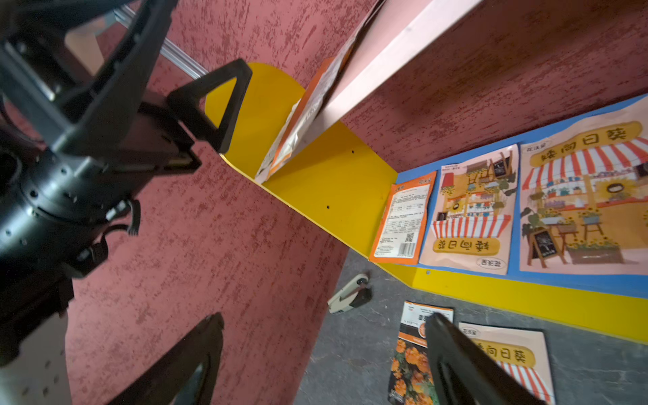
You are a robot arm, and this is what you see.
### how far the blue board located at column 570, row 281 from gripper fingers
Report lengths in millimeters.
260

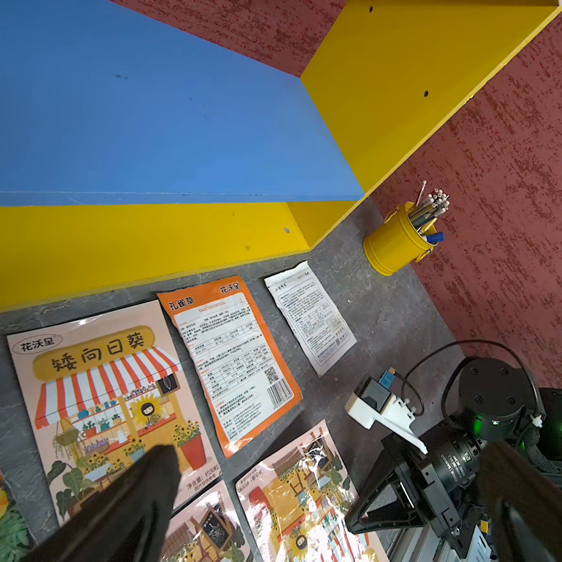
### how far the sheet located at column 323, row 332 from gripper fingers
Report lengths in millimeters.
367

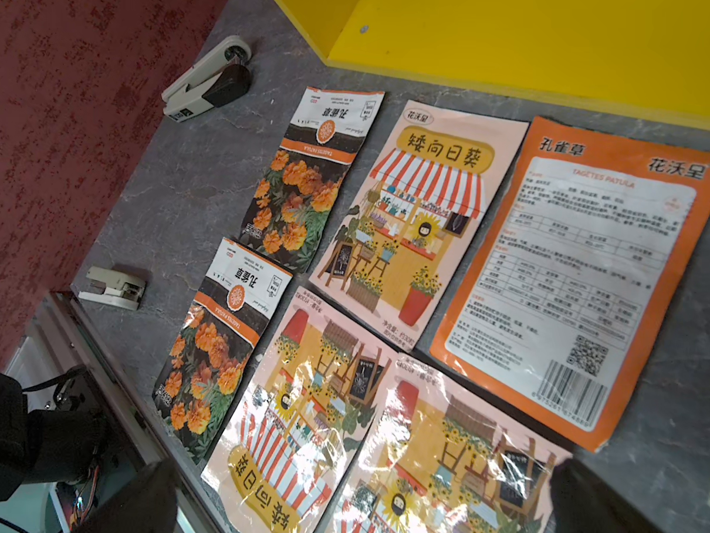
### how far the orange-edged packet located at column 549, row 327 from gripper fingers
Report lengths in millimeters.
181

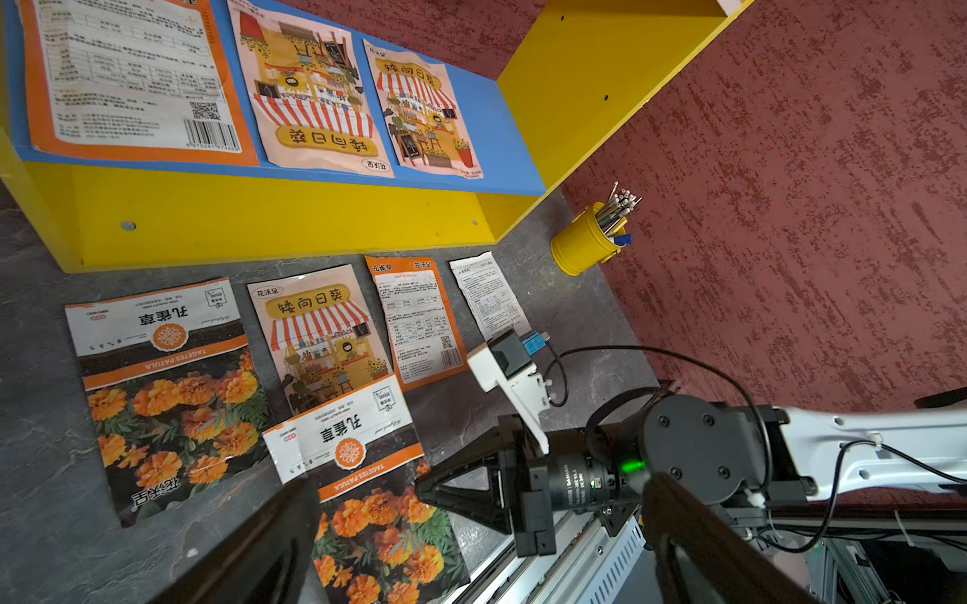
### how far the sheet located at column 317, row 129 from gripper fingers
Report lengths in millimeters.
323

